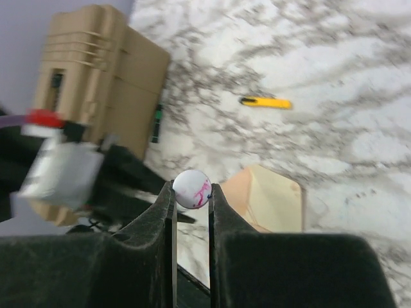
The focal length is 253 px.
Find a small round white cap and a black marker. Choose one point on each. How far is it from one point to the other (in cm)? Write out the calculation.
Small round white cap: at (191, 186), depth ≈ 12.6 cm
Black marker: at (157, 123), depth ≈ 62.2 cm
Gap across the image ≈ 15.1 cm
Depth gap = 62.2 - 12.6 = 49.6 cm
Distance = sqrt(gap across the image^2 + depth gap^2) = sqrt(15.1^2 + 49.6^2) = 51.8 cm
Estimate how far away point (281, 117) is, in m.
0.435
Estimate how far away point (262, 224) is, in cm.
43.3
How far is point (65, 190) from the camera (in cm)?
16.3
